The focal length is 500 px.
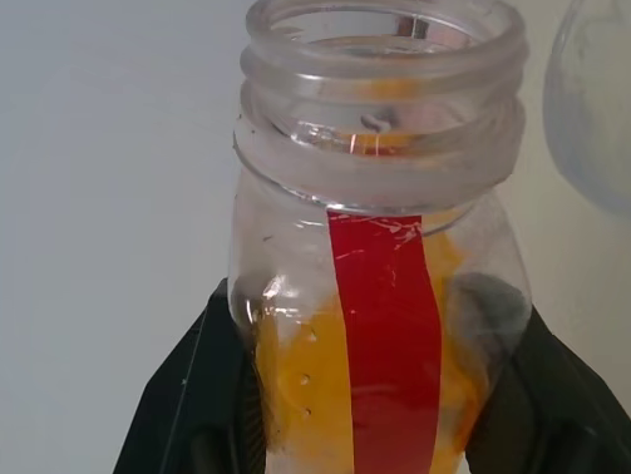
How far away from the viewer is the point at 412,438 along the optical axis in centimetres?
6.6

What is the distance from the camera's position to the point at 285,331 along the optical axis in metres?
0.063

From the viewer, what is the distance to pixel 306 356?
0.202 feet

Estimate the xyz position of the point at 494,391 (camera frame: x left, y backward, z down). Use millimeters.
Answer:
(-24, -67, 21)

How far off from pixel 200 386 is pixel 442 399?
0.031m

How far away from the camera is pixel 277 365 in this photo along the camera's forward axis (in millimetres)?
64

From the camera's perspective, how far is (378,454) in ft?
0.222

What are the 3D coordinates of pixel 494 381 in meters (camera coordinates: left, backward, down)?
(-0.024, -0.066, 0.019)

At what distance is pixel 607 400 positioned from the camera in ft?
0.212

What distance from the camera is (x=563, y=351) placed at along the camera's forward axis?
0.223 ft

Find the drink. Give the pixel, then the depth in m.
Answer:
(300,434), 0.069 m

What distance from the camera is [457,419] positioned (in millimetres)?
66
